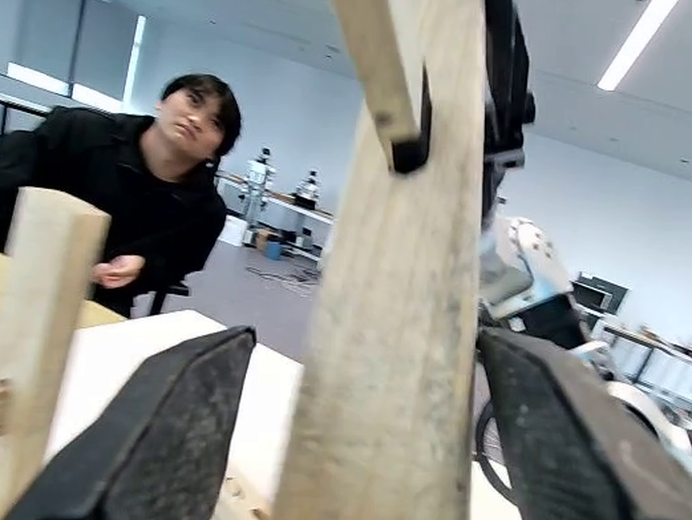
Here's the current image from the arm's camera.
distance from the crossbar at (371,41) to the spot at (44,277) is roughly 19cm
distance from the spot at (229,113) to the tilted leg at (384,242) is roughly 105cm
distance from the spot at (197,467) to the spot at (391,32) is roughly 9cm
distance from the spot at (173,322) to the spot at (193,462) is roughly 66cm
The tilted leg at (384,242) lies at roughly 10cm from the camera.
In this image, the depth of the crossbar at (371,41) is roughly 8cm.
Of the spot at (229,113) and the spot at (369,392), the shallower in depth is the spot at (369,392).
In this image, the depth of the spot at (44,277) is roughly 20cm.
